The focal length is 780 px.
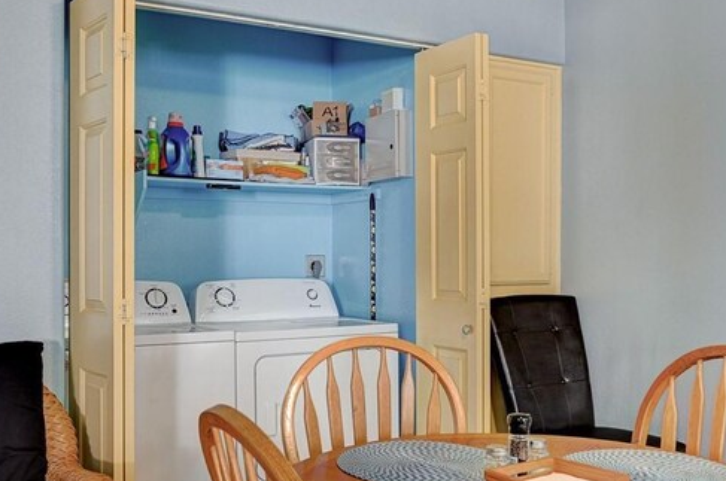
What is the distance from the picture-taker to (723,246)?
302 centimetres

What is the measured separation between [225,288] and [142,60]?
114cm

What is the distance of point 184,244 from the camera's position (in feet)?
12.2

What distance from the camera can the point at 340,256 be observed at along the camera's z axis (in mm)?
4033

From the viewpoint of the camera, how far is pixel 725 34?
3.04m

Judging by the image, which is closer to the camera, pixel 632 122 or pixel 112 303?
pixel 112 303

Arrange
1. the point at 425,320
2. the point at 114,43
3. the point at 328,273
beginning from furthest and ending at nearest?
the point at 328,273, the point at 425,320, the point at 114,43

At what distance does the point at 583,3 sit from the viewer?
3.69 m

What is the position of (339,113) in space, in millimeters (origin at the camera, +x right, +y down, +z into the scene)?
(-117, -621, 3821)

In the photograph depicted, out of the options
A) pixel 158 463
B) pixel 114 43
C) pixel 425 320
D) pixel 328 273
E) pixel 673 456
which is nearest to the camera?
pixel 673 456

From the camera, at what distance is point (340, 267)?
13.2 ft

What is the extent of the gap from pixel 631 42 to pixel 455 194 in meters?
1.09

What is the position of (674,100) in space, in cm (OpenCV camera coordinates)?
(128, -57, 324)

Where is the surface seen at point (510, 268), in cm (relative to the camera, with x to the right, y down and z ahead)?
(68, 13, 361)

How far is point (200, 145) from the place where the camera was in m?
3.48

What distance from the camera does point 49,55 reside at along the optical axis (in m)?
2.59

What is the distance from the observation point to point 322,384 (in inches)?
126

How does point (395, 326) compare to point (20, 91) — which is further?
point (395, 326)

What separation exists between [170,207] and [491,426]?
5.87 feet

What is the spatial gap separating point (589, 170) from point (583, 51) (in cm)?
57

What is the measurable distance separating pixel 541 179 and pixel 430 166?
2.35 ft

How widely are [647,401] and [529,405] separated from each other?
116 centimetres

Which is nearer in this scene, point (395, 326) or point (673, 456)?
point (673, 456)
